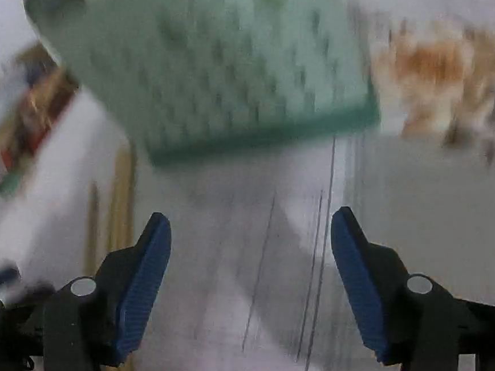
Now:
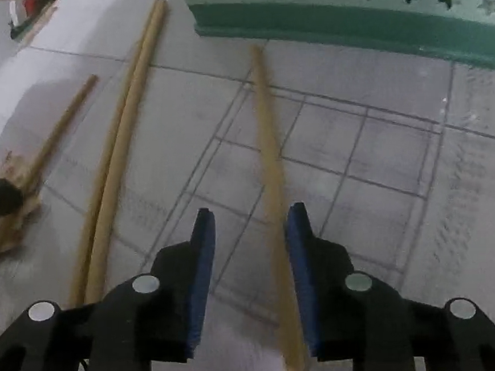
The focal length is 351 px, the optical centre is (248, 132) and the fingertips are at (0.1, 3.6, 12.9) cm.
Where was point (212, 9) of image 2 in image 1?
[160, 148]
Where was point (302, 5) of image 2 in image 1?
[217, 132]
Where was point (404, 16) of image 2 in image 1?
[285, 120]
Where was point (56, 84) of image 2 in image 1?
[56, 231]
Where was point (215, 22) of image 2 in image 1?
[165, 157]
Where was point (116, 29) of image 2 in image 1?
[94, 176]
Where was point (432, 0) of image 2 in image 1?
[299, 103]
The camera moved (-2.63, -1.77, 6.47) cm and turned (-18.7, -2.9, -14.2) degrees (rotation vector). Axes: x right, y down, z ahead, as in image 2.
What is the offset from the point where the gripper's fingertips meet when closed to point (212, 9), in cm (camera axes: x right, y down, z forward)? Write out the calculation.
Same point in image 1: (160, 148)
Lens distortion: too large to triangulate
Estimated depth: about 19.4 cm
Right of the camera: about -2.0 cm
Down from the camera: about -7.1 cm
Offset = (right, down, depth) - fingertips = (-2.0, -7.1, 19.4) - (0.1, 3.6, 12.9) = (-2.1, -10.7, 6.5) cm
Between the fingers? no
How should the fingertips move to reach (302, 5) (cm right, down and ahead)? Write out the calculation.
Same point in image 1: (217, 132)
Lens distortion: small
Without the rotation = (217, 132) rotated by (18.7, 2.9, 14.2) degrees = (249, 9)
Parallax in x = 249 - 302 = -53 px
Pixels from centre = 249 - 248 = 1 px
Depth = (focal length * move right - pixels from centre * move ahead) / parallax = (351 * (-2.63) - 1 * 6.47) / (-53) = (-923.13 - 6.47) / (-53) = -929.6 / (-53) = 17.5 cm
Right of the camera: about 2.9 cm
Down from the camera: about -6.7 cm
Offset = (right, down, depth) - fingertips = (2.9, -6.7, 17.5) - (0.1, 3.6, 12.9) = (2.8, -10.3, 4.6) cm
Between the fingers? no
